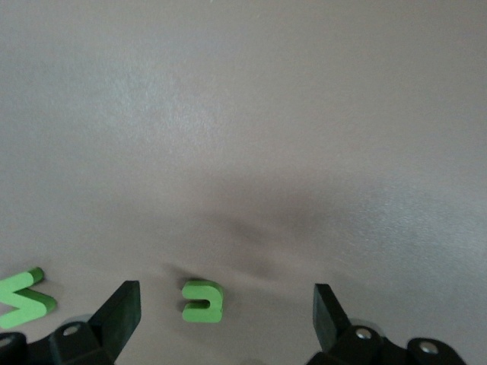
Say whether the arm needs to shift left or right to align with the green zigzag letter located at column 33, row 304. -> left
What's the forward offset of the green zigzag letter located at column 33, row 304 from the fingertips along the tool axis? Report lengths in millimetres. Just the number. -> 14
